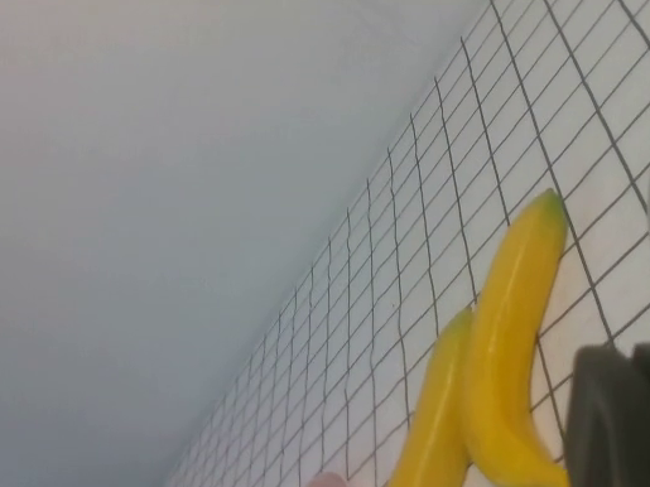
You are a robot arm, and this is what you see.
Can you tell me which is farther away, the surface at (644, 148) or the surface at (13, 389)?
The farther one is the surface at (13, 389).

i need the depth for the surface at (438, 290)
It's 23.4in away.

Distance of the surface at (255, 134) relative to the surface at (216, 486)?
About 18.1in.

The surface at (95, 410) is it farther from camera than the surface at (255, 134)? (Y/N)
Y

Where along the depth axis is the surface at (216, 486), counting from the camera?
38.2in.

